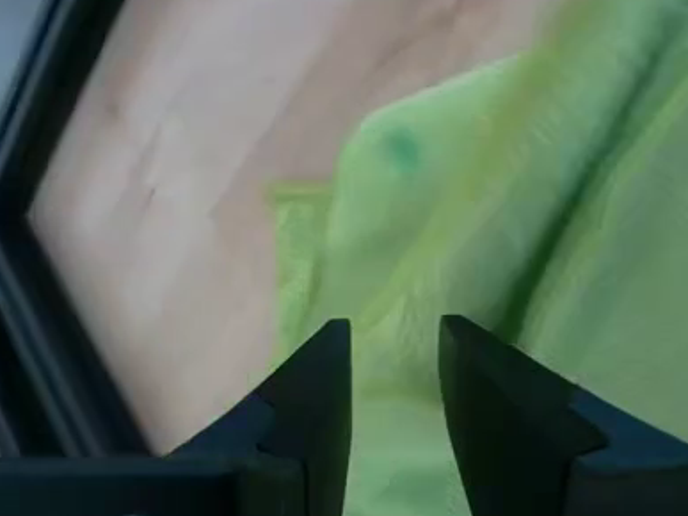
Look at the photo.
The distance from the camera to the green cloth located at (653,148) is 0.122 m.
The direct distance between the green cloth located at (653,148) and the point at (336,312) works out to 0.089 m.
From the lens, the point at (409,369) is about 0.142 m away.
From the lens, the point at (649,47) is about 0.122 m away.
